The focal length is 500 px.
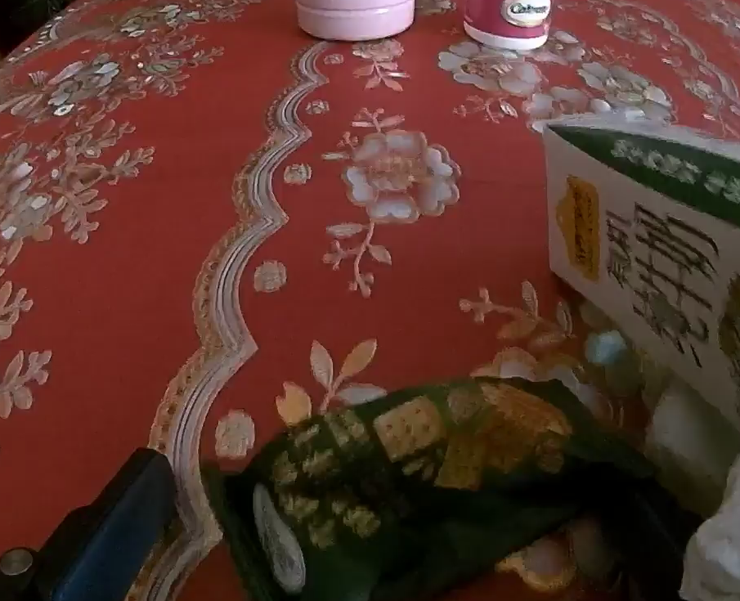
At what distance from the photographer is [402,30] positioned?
0.26m

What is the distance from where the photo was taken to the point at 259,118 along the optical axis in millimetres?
208

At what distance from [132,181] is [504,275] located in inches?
5.83

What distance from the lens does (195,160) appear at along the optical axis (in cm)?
19.1

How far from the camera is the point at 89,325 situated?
0.14 metres

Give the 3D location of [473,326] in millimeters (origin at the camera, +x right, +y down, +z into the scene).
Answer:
(29, 7, 140)

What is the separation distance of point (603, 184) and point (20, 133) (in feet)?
0.94

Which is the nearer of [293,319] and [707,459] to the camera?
[707,459]

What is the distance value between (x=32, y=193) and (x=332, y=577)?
0.21m

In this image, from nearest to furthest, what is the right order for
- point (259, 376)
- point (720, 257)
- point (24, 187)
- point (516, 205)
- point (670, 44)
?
point (720, 257) → point (259, 376) → point (516, 205) → point (24, 187) → point (670, 44)

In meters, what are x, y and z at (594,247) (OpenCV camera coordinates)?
(0.056, -0.014, 0.117)

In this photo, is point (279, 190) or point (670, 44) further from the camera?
point (670, 44)

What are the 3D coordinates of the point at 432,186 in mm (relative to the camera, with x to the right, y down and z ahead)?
(22, -41, 176)

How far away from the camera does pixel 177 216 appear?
0.17 meters

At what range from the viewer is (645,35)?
0.29 m

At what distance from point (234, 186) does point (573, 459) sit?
0.15 metres

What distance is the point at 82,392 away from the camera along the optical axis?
129 mm

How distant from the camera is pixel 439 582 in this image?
93mm

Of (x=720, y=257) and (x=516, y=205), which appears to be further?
(x=516, y=205)

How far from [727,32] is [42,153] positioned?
53.6 centimetres

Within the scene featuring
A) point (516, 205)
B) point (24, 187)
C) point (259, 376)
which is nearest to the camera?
point (259, 376)

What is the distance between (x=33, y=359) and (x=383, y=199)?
130mm

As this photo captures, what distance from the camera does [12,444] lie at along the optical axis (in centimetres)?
11.8
